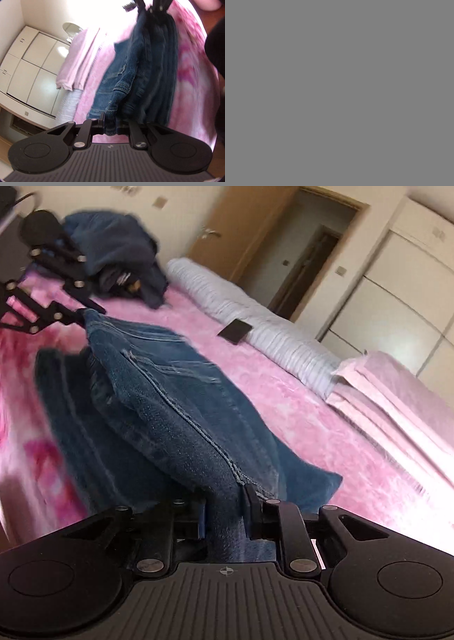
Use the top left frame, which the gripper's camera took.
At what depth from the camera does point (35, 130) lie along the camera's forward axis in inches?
69.58

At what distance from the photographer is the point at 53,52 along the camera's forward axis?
73.40 inches

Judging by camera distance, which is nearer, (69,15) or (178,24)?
(178,24)

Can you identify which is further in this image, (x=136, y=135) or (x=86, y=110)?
(x=86, y=110)

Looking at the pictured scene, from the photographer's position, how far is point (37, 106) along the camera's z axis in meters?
1.571

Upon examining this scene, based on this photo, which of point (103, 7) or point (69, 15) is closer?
point (103, 7)

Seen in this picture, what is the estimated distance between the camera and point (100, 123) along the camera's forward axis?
0.339 feet

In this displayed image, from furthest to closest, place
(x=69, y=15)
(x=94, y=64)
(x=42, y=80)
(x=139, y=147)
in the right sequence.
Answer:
(x=42, y=80) → (x=69, y=15) → (x=94, y=64) → (x=139, y=147)

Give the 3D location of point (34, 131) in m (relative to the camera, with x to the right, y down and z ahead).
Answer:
(-1.785, 0.887, 1.773)

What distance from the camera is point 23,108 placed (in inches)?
55.05

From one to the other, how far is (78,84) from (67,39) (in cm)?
171.5

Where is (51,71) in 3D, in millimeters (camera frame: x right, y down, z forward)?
(-1217, -427, 1800)

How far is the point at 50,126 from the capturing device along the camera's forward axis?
158.5 centimetres

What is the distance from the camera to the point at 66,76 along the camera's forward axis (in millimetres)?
798

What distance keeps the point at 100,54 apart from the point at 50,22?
1696 millimetres

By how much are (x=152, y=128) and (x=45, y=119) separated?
1995 mm

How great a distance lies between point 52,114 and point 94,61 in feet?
4.627

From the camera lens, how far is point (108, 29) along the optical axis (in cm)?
102.7

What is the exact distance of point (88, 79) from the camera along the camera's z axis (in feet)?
2.781

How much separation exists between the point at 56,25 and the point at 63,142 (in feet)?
7.556

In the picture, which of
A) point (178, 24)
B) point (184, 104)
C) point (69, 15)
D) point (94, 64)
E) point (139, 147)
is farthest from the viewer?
point (69, 15)

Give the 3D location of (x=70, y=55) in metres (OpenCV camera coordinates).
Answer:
(-0.417, -0.370, 0.929)

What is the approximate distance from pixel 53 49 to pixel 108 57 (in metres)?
1.925
